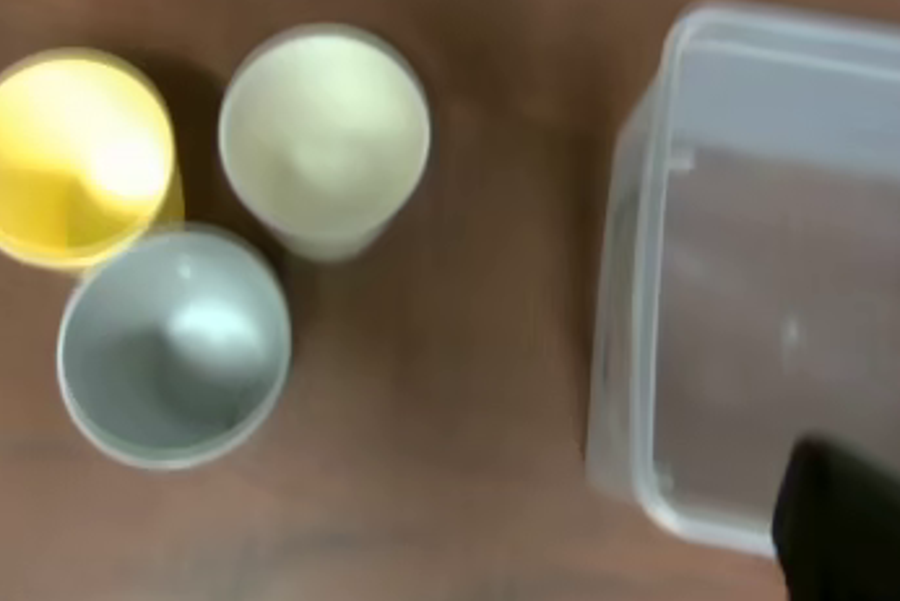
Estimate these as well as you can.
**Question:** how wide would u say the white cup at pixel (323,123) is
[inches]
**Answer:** 3.2 inches

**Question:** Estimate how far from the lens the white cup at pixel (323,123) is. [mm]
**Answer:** 321 millimetres

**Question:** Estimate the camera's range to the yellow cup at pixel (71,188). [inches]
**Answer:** 14.7 inches

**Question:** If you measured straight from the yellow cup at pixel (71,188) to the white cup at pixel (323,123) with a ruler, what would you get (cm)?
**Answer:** 12.9 centimetres

